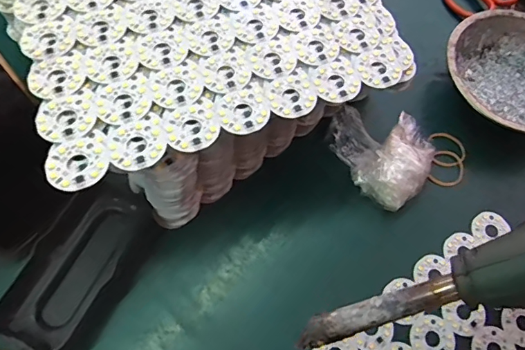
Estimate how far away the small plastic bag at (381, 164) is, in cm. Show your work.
Opposite edges: (345, 105), (411, 198)
Real span ≈ 9.4 cm
Span in the image = √((411 − 345)² + (198 − 105)²) = 114 px
Focal length ≈ 460 px
Depth = focal length × real span ÷ span in the image = 460 × 9.4 ÷ 114 = 37.9 cm
